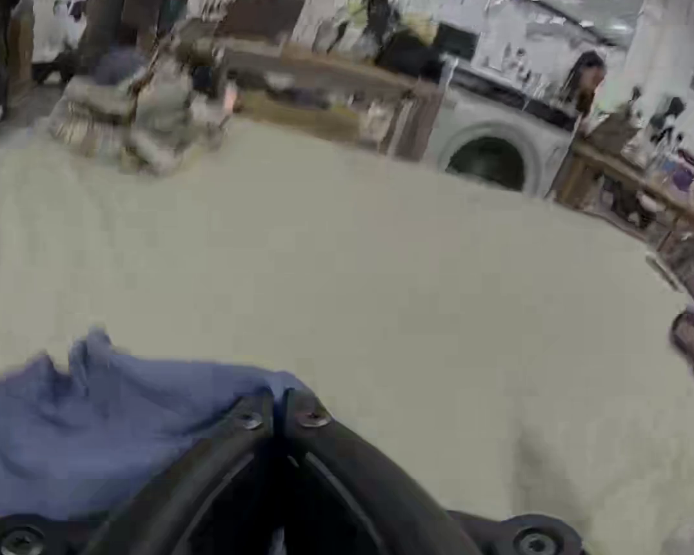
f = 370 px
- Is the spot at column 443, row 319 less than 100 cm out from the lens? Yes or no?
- Yes
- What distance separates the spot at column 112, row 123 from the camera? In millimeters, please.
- 565 mm
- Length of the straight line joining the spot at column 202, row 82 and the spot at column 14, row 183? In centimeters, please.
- 118.3 cm
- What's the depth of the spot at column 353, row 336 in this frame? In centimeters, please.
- 42.5 cm
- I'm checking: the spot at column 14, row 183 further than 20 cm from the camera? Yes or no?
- Yes
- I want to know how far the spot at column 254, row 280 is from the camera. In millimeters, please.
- 441 mm
